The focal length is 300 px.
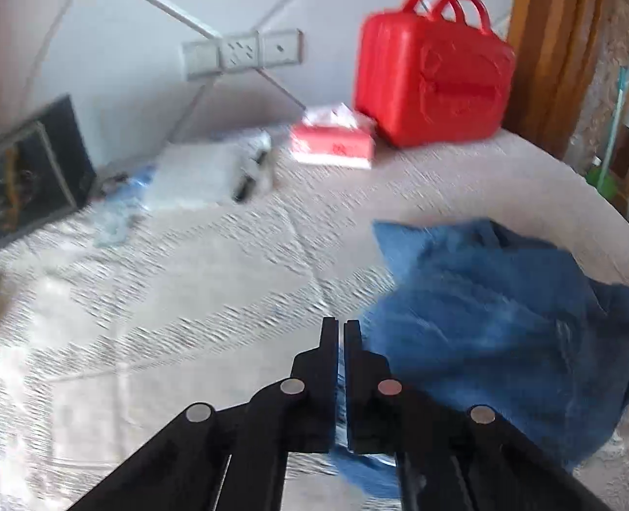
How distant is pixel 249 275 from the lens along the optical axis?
27.3 centimetres

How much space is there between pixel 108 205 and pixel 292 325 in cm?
29.7

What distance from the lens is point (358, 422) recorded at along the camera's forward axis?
0.233 ft

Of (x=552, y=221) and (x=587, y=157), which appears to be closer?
(x=552, y=221)

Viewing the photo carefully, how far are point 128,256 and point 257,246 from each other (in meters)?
0.15

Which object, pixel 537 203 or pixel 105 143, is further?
pixel 105 143

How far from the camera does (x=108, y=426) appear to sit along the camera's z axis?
0.17 metres

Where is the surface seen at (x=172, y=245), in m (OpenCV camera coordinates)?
(-0.151, -0.010, 0.292)

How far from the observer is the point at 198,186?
0.35m

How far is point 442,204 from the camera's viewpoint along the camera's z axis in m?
0.35

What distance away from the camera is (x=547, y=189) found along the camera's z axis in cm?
40.2

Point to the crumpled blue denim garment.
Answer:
[509, 326]

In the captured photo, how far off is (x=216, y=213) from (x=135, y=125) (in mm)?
440

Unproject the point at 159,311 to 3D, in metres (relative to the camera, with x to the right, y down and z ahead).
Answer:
(-0.142, 0.051, 0.244)

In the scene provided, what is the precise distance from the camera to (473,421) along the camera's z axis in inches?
2.31

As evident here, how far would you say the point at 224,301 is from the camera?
255 millimetres

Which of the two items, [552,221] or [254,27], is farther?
[254,27]

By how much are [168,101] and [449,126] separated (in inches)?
22.37
